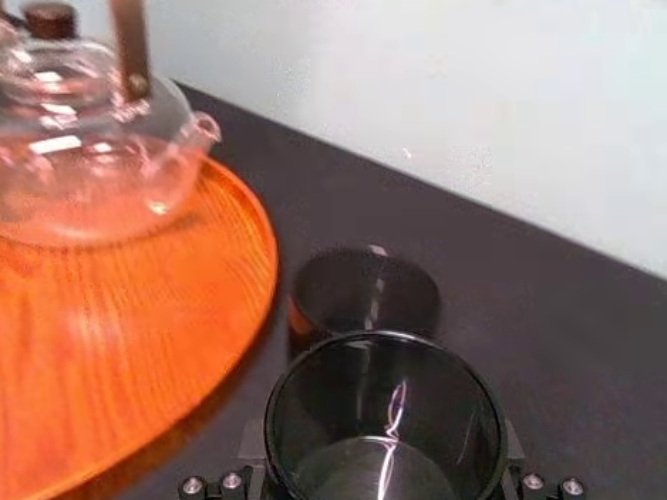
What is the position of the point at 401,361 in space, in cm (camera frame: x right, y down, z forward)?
(2.3, 3.8, 19.0)

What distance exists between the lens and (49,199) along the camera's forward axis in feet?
1.020

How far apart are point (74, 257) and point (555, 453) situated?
280 millimetres

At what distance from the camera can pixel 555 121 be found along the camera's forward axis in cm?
37.9

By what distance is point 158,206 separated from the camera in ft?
1.080

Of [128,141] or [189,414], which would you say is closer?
[189,414]

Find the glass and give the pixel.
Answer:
(384,431)

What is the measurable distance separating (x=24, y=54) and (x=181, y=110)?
0.086 m

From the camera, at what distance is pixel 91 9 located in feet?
2.041

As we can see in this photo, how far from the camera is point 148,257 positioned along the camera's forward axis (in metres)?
0.337

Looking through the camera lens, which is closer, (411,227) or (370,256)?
(370,256)

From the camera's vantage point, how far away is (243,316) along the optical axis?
30.2 cm

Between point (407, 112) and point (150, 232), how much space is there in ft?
0.712

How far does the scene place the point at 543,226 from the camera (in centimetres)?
41.7

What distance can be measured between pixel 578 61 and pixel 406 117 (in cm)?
13.6

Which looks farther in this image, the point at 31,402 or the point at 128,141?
the point at 128,141

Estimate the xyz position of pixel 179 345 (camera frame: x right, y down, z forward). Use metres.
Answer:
(-0.076, 0.048, 0.281)

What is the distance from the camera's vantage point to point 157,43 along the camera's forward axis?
0.584m
